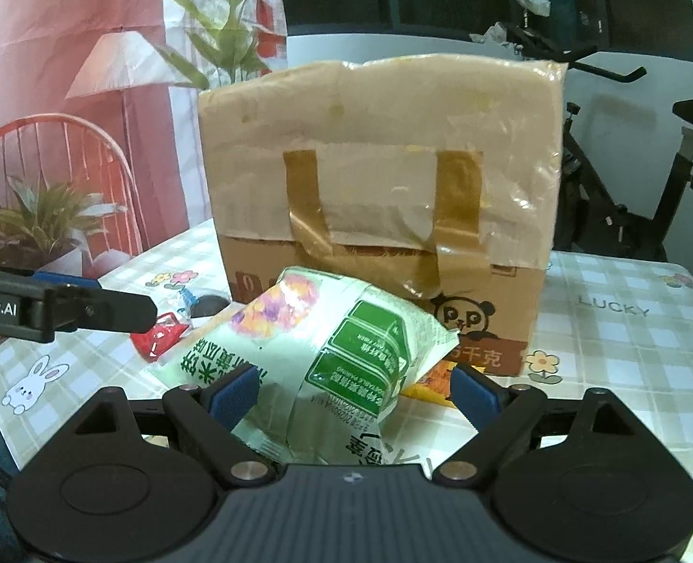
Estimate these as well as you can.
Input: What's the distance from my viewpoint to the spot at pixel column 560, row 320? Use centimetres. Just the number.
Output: 30
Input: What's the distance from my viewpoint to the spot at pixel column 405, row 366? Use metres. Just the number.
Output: 0.19
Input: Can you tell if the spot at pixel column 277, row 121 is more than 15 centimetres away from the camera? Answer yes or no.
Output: yes
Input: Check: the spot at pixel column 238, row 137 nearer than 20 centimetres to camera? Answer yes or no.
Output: no
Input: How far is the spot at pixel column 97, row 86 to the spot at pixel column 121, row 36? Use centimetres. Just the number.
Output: 11
